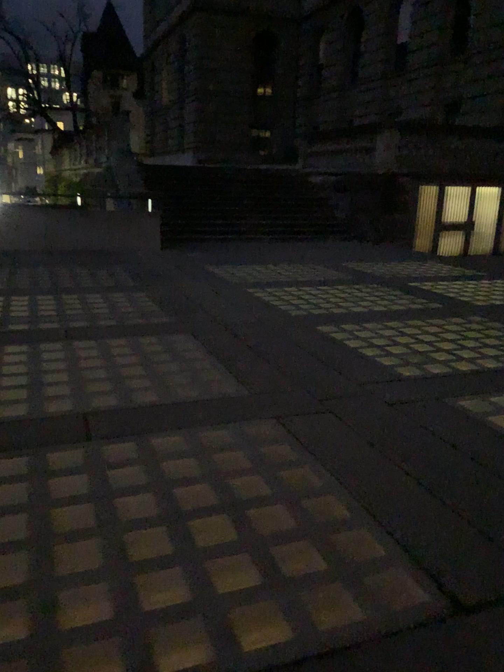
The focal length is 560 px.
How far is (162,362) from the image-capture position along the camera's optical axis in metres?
4.46

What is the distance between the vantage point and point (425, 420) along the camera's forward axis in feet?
11.8

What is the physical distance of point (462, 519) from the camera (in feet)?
8.23

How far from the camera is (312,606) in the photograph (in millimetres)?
1958

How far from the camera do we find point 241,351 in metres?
4.82

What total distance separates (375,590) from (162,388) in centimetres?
223

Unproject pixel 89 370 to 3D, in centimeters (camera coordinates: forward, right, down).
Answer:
(420, -121, 31)

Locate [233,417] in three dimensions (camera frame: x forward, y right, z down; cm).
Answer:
(350, -11, 56)

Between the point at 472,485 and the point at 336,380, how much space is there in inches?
62.3

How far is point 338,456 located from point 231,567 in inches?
43.0

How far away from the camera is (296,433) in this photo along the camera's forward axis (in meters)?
3.33

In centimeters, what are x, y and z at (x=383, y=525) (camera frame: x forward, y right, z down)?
(245, 58, 86)

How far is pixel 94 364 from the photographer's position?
4.31 meters

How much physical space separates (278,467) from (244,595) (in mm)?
953

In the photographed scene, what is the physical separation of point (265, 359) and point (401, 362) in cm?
117

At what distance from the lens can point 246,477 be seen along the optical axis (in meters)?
2.79

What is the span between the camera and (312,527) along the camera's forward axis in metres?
2.41
